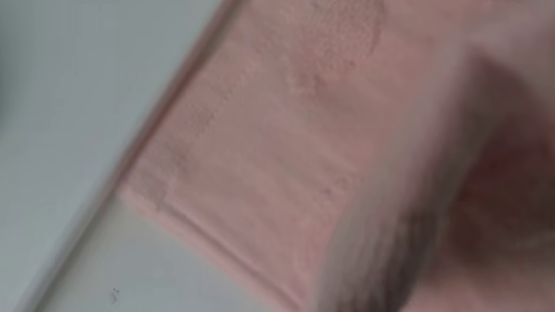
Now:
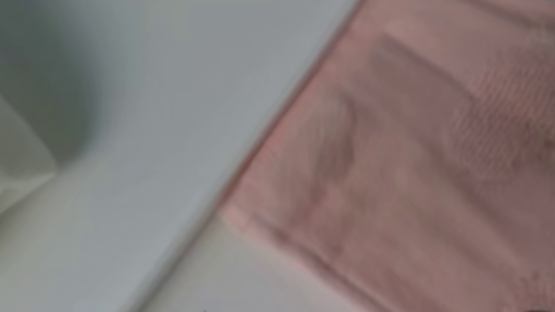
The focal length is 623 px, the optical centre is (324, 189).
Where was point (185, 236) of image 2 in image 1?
[88, 218]
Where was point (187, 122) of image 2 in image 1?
[82, 105]
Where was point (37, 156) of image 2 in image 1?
out of view
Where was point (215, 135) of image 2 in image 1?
[110, 117]
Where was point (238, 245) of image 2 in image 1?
[140, 224]
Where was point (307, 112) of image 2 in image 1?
[198, 88]
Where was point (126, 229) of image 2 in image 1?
[30, 215]
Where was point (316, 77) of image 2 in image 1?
[205, 52]
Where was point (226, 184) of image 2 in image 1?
[123, 165]
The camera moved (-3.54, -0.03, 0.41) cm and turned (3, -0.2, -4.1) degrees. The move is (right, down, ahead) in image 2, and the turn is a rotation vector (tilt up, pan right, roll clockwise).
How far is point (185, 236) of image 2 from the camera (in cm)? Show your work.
Match in image 1: (88, 218)
Lens distortion: small
Without the rotation = (88, 218) rotated by (-3, 0.2, 4.1) degrees = (87, 234)
Disparity in x = 87 - 185 = -98 px
Pixels from centre = 87 - 324 = -237 px
Depth = (focal length · move right - pixels from centre · move ahead) / disparity = (623 · (-3.54) - (-237) · 0.41) / (-98) = (-2205.42 - (-97.17)) / (-98) = -2108.25 / (-98) = 21.5 cm
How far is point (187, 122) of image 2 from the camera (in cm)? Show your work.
Match in image 1: (82, 105)
Lens distortion: small
Without the rotation = (82, 105) rotated by (-3, 0.2, 4.1) degrees = (91, 121)
Disparity in x = 91 - 187 = -96 px
Pixels from centre = 91 - 324 = -233 px
Depth = (focal length · move right - pixels from centre · move ahead) / disparity = (623 · (-3.54) - (-233) · 0.41) / (-96) = (-2205.42 - (-95.53)) / (-96) = -2109.89 / (-96) = 22.0 cm
